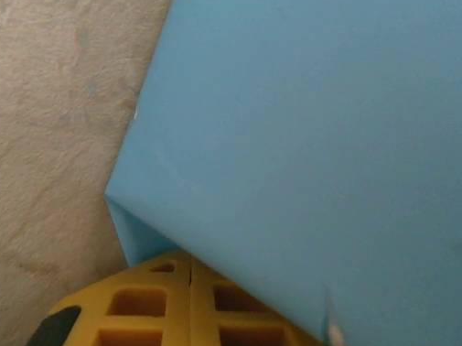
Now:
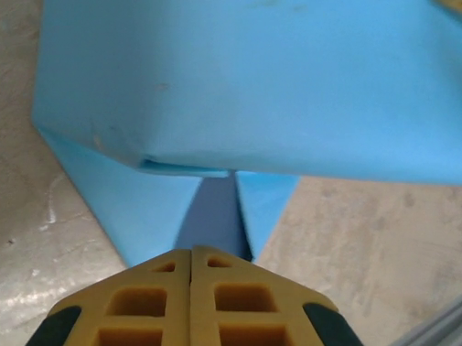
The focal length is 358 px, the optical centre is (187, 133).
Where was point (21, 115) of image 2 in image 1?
[86, 212]
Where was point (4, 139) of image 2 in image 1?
[58, 245]
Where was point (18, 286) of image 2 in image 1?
out of view
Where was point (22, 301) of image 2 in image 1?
out of view
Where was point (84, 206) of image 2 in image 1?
hidden
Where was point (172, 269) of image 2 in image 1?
on the gripper
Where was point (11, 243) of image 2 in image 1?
out of view
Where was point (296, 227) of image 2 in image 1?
hidden
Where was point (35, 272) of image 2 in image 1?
out of view
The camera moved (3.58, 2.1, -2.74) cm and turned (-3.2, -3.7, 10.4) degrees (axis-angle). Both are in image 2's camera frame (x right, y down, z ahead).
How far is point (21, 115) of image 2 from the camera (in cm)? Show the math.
Match in image 1: (86, 212)
Lens distortion: small
Corrected for the turn = (86, 212) rotated by (3.2, 3.7, -10.4) degrees = (125, 205)
Disparity in x = 125 - 21 = 104 px
Pixels from centre = 125 - 187 = -62 px
Depth = (focal length · move right - pixels from centre · move ahead) / disparity = (358 · 3.58 - (-62) · (-2.74)) / 104 = (1281.64 - 169.88) / 104 = 1111.76 / 104 = 10.7 cm
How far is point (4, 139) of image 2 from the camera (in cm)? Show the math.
Match in image 1: (58, 245)
Lens distortion: small
Corrected for the turn = (58, 245) rotated by (3.2, 3.7, -10.4) degrees = (105, 240)
Disparity in x = 105 - 4 = 101 px
Pixels from centre = 105 - 187 = -82 px
Depth = (focal length · move right - pixels from centre · move ahead) / disparity = (358 · 3.58 - (-82) · (-2.74)) / 101 = (1281.64 - 224.68) / 101 = 1056.96 / 101 = 10.5 cm
